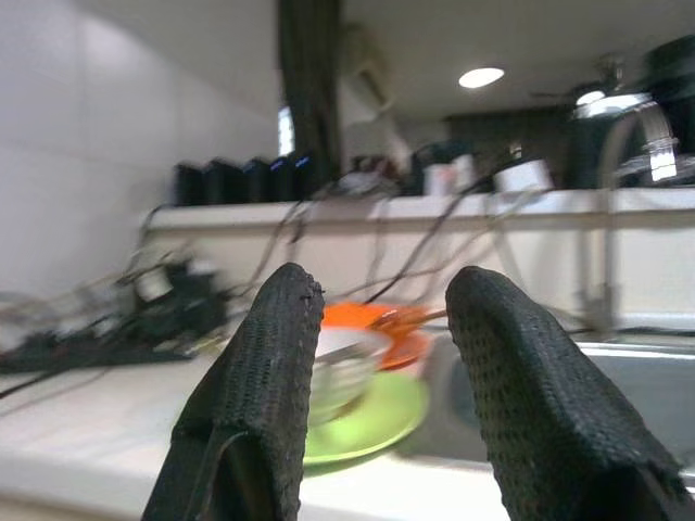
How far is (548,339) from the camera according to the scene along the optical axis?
0.069 metres

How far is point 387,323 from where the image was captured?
54.6 centimetres

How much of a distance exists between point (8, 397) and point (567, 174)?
3.126 ft

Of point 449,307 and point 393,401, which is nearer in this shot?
point 449,307

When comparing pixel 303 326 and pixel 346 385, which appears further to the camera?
pixel 346 385

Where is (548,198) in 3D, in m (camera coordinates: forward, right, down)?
(0.736, 0.331, -0.107)

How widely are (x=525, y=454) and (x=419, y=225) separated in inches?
30.14

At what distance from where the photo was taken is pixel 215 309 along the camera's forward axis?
839 millimetres

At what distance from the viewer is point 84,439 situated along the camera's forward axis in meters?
0.389

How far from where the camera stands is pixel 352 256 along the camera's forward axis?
86.3 centimetres

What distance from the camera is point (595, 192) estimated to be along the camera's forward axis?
27.96 inches

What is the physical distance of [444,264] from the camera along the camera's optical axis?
819 mm

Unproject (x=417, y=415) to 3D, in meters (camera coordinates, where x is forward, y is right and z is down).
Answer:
(0.397, 0.059, 0.140)

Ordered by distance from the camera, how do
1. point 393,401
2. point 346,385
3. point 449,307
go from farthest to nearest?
point 393,401 > point 346,385 > point 449,307

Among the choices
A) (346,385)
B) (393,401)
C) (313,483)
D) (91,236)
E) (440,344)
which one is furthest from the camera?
(91,236)

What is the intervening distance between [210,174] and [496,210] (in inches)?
23.78

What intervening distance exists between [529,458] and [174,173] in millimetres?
1047

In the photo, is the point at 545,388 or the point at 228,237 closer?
the point at 545,388

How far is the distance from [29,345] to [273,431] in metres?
0.705

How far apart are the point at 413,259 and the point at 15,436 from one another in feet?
2.047

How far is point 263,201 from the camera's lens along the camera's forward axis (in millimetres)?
956

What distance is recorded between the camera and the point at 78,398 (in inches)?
19.48

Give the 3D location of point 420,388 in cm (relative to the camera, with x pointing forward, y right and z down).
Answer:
(46.1, 7.2, 13.4)
